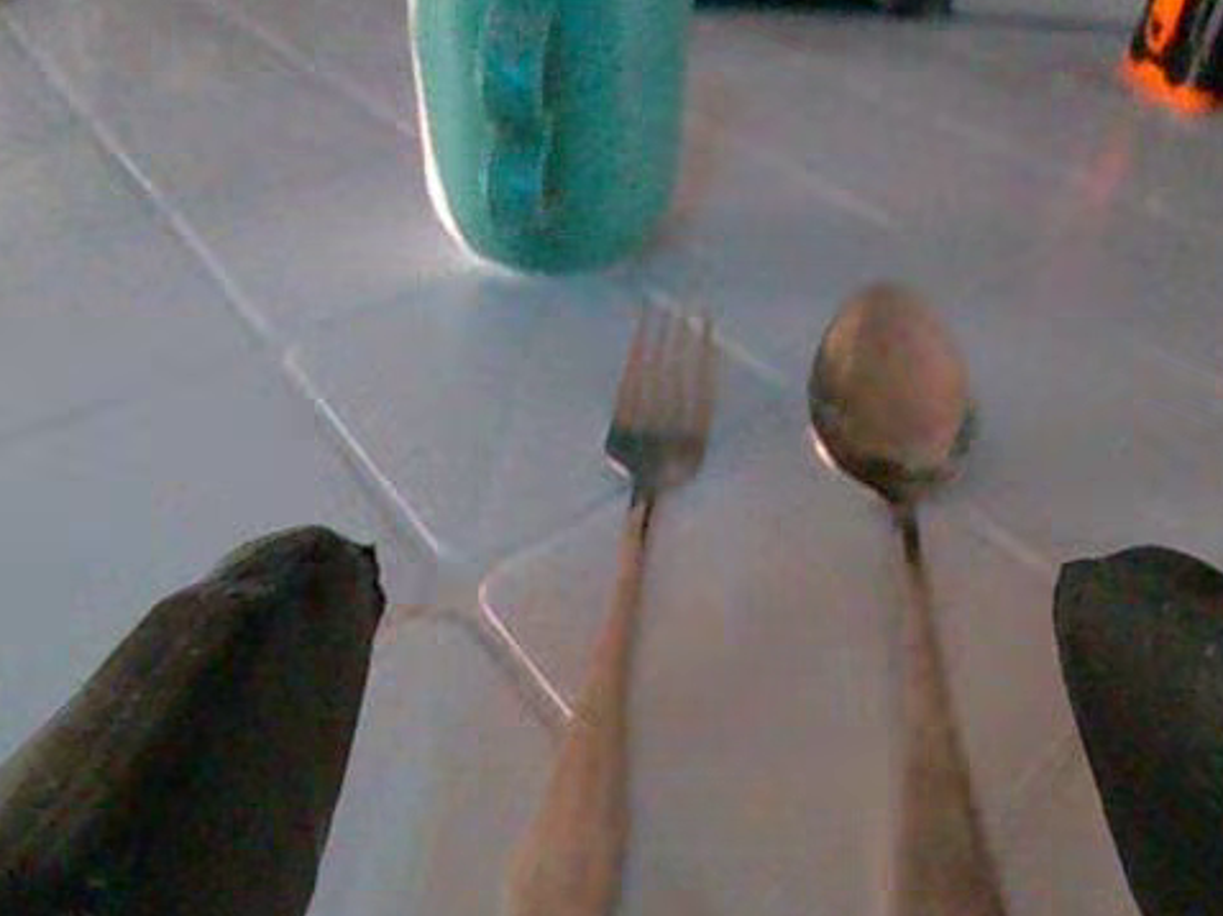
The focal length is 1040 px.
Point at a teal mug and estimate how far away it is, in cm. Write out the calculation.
Pixel: (546, 75)
Edge pixels: (418, 92), (684, 92)
Span in pixels = 684 - 418 = 266 px
Real span ≈ 7.3 cm
Distance from the camera = focal length * real span / span in pixels = 1040 * 7.3 / 266 = 28.5 cm
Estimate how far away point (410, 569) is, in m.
0.207
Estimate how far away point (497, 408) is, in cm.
25.5
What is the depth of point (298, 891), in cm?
8.1
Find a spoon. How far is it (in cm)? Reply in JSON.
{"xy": [924, 651], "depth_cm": 19.4}
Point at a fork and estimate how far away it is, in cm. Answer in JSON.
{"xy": [612, 651], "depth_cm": 19.1}
